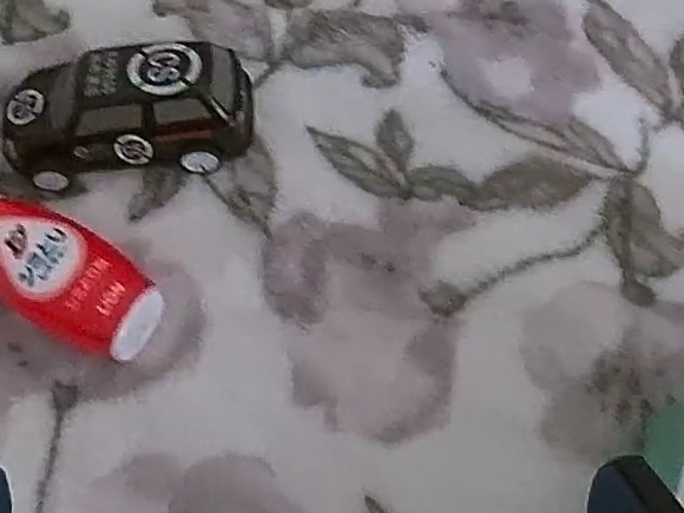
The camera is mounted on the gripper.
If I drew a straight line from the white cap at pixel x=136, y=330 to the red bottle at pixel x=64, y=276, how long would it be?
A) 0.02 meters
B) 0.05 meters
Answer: A
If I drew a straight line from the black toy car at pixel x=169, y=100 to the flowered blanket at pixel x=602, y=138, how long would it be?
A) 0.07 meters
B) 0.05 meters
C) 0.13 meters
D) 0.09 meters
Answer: C
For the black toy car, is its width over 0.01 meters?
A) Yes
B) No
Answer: A
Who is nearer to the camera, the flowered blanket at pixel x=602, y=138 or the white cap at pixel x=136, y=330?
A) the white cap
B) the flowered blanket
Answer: A
